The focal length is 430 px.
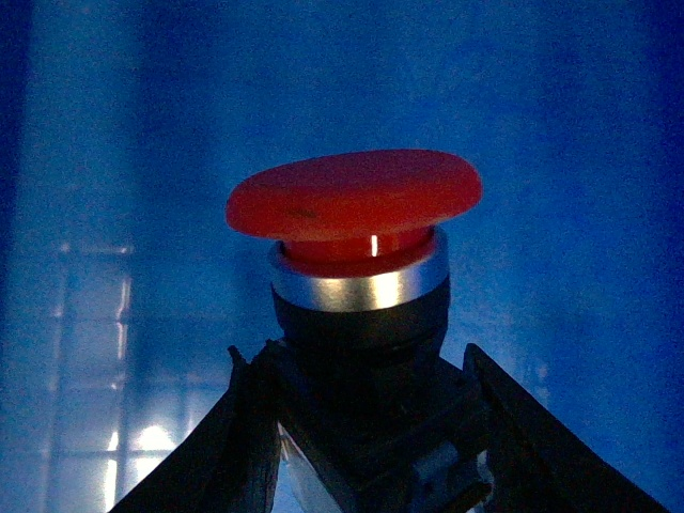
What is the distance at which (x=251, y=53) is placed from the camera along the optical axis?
0.633ft

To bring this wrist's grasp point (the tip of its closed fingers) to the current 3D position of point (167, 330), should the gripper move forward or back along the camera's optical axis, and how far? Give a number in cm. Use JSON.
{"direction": "forward", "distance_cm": 7.6}

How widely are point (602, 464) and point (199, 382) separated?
5.83 inches

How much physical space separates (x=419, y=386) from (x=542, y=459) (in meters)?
0.02

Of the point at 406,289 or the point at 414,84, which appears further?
the point at 414,84

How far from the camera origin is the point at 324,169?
0.259 feet

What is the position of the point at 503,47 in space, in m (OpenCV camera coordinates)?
(0.079, -0.105, 0.206)

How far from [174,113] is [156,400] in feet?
0.40

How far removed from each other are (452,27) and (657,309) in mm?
167

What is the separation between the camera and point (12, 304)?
17.1 cm

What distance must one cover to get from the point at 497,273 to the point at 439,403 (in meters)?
0.13

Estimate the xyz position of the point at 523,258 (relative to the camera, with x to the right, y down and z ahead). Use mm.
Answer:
(84, -2, 197)

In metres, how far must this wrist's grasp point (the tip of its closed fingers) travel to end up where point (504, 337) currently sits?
0.11

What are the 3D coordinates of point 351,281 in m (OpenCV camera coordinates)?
(0.001, 0.003, 0.069)

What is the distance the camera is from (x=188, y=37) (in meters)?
0.19

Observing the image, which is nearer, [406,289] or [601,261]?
[406,289]

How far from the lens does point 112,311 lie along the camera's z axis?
0.17 metres

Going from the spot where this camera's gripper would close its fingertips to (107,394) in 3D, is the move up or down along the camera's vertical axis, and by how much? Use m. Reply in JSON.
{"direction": "down", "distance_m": 0.031}

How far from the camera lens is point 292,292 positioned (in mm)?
75

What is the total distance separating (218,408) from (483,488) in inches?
2.10

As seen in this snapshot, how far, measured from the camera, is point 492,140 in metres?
0.20

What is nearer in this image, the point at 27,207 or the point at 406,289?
the point at 406,289

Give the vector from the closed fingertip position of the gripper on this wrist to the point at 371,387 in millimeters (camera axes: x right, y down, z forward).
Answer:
(-3, -1, -27)

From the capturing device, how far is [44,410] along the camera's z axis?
0.17m

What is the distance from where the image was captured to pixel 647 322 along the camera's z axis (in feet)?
0.65
